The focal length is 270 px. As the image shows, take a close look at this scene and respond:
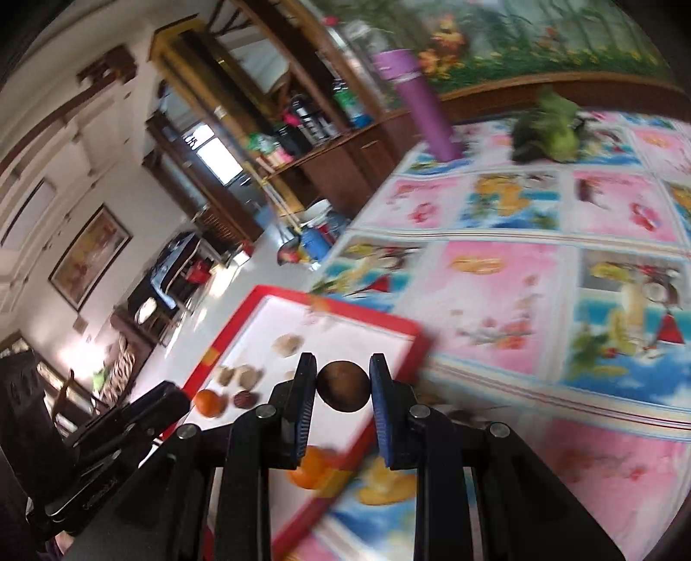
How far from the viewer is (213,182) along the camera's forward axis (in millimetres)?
3089

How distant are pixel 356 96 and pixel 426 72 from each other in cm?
39.7

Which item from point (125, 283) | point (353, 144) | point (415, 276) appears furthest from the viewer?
point (125, 283)

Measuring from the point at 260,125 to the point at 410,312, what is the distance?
82.56 inches

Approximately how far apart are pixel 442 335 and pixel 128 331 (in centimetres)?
444.4

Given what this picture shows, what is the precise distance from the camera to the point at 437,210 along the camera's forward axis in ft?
1.052

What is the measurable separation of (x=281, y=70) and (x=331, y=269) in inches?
224.66

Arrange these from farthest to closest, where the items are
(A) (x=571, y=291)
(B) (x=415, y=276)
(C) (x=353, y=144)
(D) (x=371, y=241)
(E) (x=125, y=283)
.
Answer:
(E) (x=125, y=283)
(C) (x=353, y=144)
(D) (x=371, y=241)
(B) (x=415, y=276)
(A) (x=571, y=291)

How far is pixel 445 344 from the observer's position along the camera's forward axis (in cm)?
19.5

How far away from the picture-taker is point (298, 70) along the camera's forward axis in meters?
1.089

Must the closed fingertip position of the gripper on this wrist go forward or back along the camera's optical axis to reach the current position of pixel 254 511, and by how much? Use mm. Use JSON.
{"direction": "back", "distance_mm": 90}

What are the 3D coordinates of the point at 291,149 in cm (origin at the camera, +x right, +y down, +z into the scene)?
(-32.0, -89.5, 148.0)

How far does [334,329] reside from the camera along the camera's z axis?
0.258 meters

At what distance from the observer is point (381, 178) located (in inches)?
55.02

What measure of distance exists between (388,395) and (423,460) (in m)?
0.030

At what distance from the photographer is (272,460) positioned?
0.202 ft

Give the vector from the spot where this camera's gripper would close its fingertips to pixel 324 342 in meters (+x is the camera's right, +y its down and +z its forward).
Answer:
(-0.018, 0.013, 0.125)

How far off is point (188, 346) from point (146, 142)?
329.1 cm

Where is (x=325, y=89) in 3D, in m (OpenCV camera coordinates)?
(-0.095, -1.142, 1.176)

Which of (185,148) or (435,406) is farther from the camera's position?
(185,148)

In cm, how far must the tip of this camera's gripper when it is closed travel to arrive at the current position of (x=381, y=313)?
8.2

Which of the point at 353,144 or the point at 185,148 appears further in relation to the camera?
the point at 185,148

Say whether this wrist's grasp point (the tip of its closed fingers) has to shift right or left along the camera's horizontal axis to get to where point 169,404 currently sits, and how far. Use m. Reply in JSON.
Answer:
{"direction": "left", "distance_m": 0.112}

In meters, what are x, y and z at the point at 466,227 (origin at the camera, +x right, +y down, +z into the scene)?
(0.137, -0.071, 0.266)

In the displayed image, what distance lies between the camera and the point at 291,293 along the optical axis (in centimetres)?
30.6

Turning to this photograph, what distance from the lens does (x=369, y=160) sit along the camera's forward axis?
1.327 m

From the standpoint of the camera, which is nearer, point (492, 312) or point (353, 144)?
point (492, 312)
